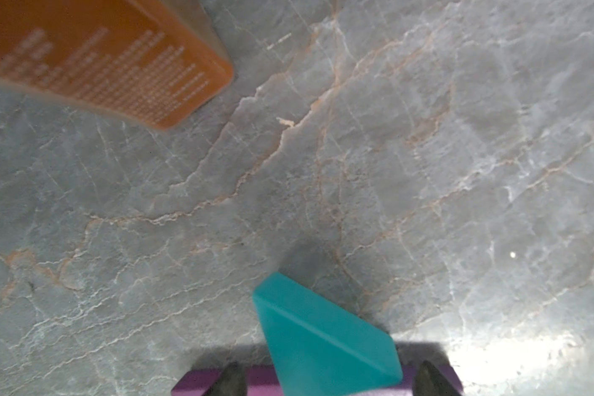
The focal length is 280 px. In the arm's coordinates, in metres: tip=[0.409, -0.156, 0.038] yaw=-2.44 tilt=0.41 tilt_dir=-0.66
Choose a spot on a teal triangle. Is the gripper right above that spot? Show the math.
Teal triangle: pixel (335, 357)
Spot straight below the gripper: (329, 368)
Offset right in the picture ≈ 0.002 m
Offset up in the picture ≈ 0.004 m
Picture right, in the arm's axes = (cos(yaw), sin(yaw)) = (cos(-2.44), sin(-2.44)) = (-0.764, -0.645)
Picture up, in the arm's axes = (-sin(yaw), cos(yaw)) = (0.645, -0.764)
Move = offset right × picture right + offset up × picture up = 0.002 × (-0.764, -0.645) + 0.004 × (0.645, -0.764) = (0.001, -0.004) m
New position = tip + move = (0.409, -0.156) + (0.001, -0.004) = (0.410, -0.160) m
Distance to move = √(0.001² + (-0.004)²) = 0.004 m
Lined up (within 0.02 m)? 0.004 < 0.02, so yes
